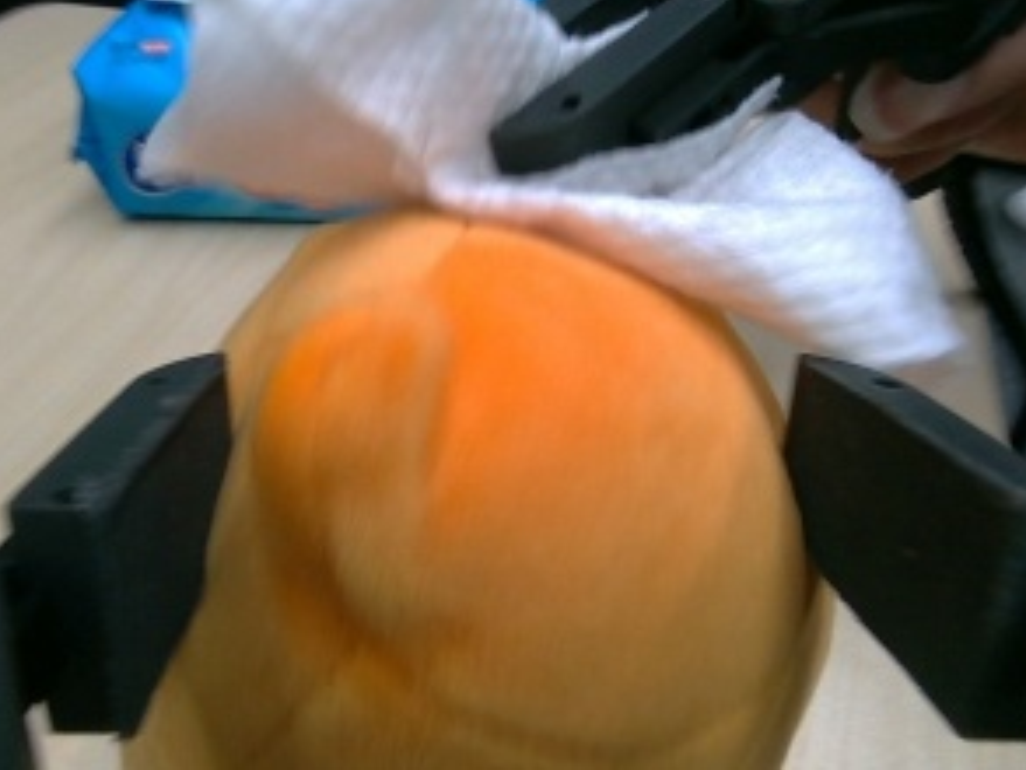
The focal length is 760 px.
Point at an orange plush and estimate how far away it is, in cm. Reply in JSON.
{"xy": [516, 589], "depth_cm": 7.3}
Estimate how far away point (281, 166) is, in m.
0.101
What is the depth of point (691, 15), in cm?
10.9
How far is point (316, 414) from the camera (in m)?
0.077
